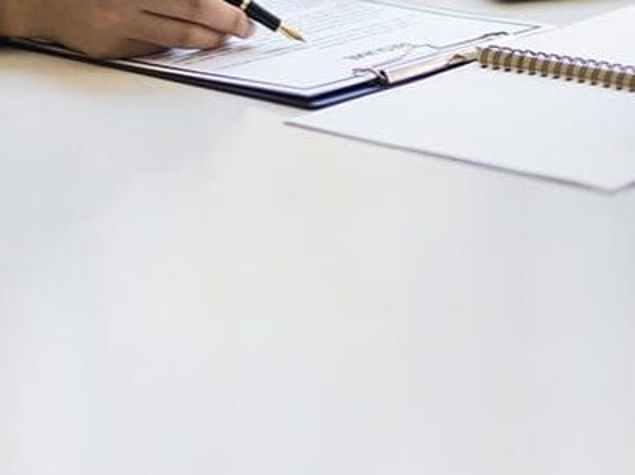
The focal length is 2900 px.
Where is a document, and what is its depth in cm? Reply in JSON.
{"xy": [331, 45], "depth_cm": 171.0}
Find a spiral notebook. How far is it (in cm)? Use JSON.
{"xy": [543, 107], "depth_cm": 157.4}
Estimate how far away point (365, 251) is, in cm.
138.7
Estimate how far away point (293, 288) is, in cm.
134.5
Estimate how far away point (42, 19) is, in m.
1.705
